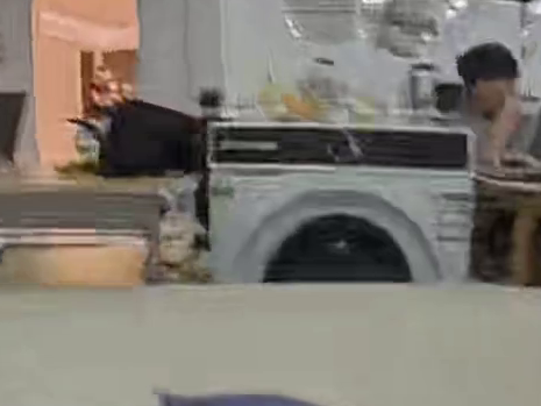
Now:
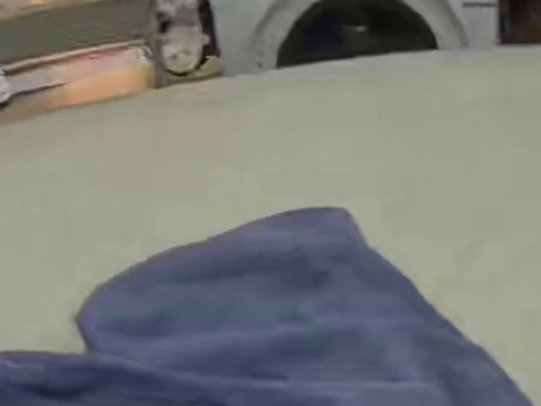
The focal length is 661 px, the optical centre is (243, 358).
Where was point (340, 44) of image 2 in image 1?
[323, 258]
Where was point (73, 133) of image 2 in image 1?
[82, 318]
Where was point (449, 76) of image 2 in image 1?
[419, 311]
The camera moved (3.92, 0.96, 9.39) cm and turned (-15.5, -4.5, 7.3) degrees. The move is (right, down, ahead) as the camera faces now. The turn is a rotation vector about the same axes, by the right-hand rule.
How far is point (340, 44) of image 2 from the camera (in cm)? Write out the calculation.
Same point in image 1: (323, 258)
Lens distortion: too large to triangulate
Depth ≈ 125.0 cm
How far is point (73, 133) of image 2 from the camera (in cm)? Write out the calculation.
Same point in image 1: (82, 318)
Lens distortion: too large to triangulate
Depth ≈ 80.7 cm
